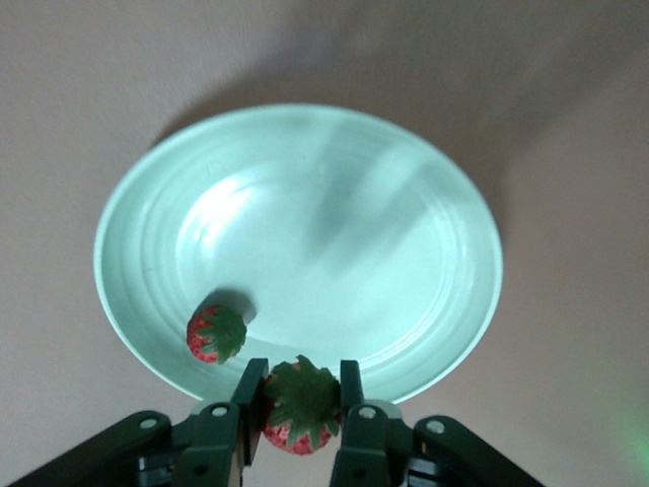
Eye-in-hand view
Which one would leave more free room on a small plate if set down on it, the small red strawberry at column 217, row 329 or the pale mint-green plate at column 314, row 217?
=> The small red strawberry
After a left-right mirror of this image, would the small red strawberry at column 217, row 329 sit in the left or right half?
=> Right
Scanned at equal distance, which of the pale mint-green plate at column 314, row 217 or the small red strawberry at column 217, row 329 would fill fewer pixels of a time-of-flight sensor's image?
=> The small red strawberry
